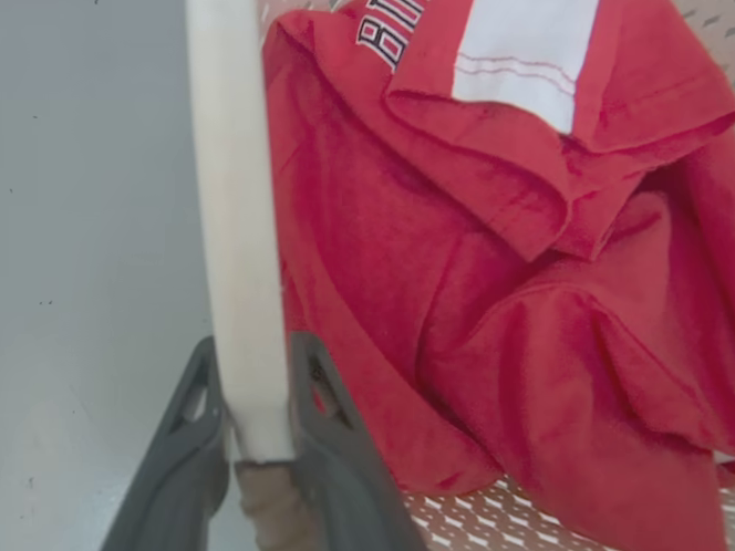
**In the actual world, point column 488, row 207 is how far from point column 396, row 191?
(1) 3.1 centimetres (2) 6.4 centimetres**
1

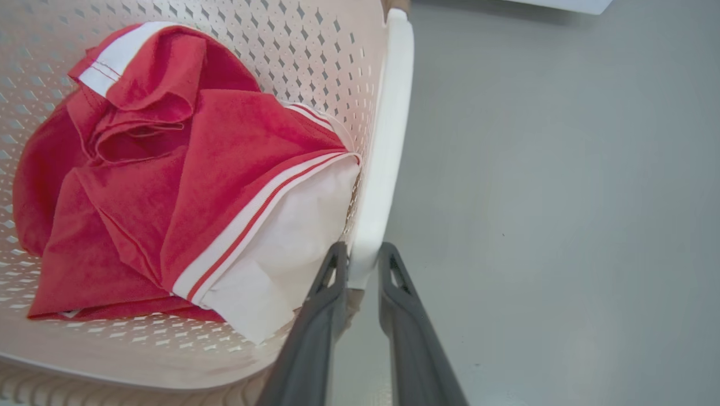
**In the actual world, point column 671, row 45 is how far from point column 77, row 304?
(1) 33.1 centimetres (2) 84.3 centimetres (3) 52.9 centimetres**
3

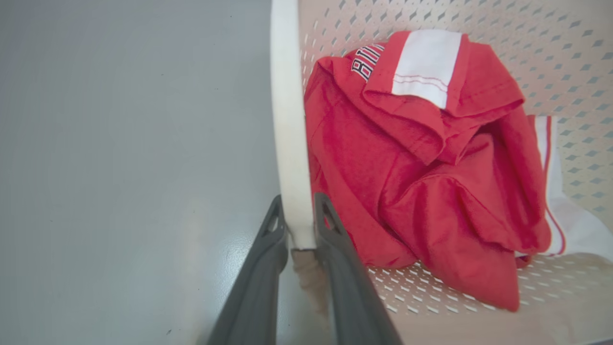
**In the actual world, point column 315, row 109 is how far from point column 416, row 52?
(1) 4.9 centimetres (2) 2.9 centimetres (3) 14.4 centimetres (4) 8.4 centimetres**
4

